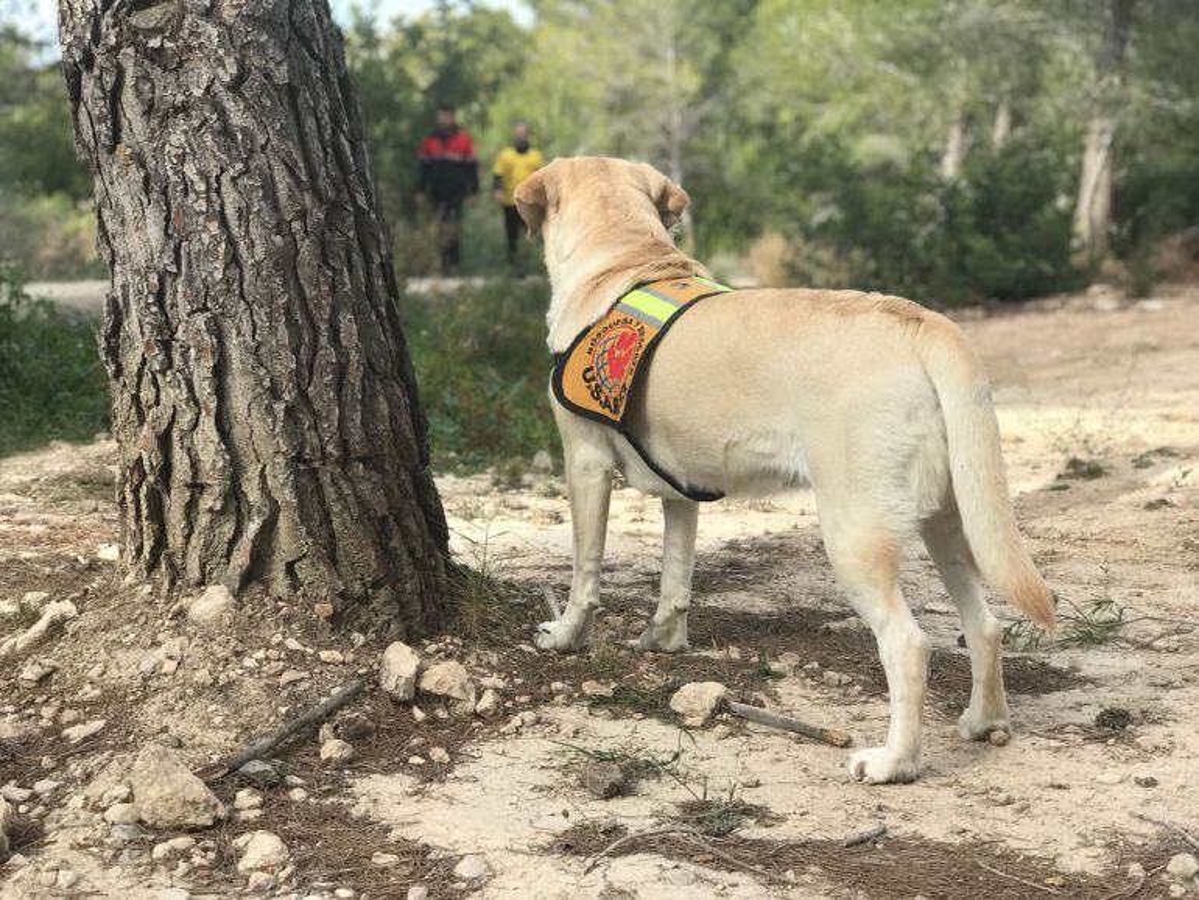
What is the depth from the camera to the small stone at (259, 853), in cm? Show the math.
Opposite edges: (238, 851), (289, 851)
Actual size across the view ≈ 12.2 cm
Size in the image = 289 − 238 = 51 px
Focal length ≈ 1340 px
Distance = focal length × actual size ÷ size in the image = 1340 × 12.2 ÷ 51 = 320.5 cm
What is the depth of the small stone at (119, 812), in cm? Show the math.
Opposite edges: (103, 816), (139, 815)
Actual size across the view ≈ 8.9 cm
Size in the image = √((139 − 103)² + (816 − 815)²) = 36 px
Distance = focal length × actual size ÷ size in the image = 1340 × 8.9 ÷ 36 = 331.3 cm
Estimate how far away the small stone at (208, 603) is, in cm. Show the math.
Opposite edges: (188, 608), (234, 608)
Actual size across the view ≈ 14.4 cm
Size in the image = 234 − 188 = 46 px
Distance = focal length × actual size ÷ size in the image = 1340 × 14.4 ÷ 46 = 419.5 cm
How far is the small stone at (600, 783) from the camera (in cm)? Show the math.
Opposite edges: (579, 780), (627, 780)
Actual size across the view ≈ 12.7 cm
Size in the image = 627 − 579 = 48 px
Distance = focal length × actual size ÷ size in the image = 1340 × 12.7 ÷ 48 = 354.5 cm
